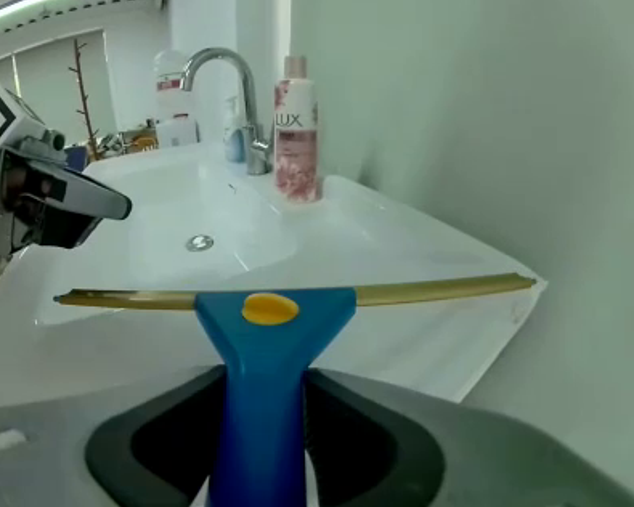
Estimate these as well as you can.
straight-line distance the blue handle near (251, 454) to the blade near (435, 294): 13.7 centimetres.
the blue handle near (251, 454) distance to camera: 6.6 centimetres.
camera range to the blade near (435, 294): 15.3 centimetres.
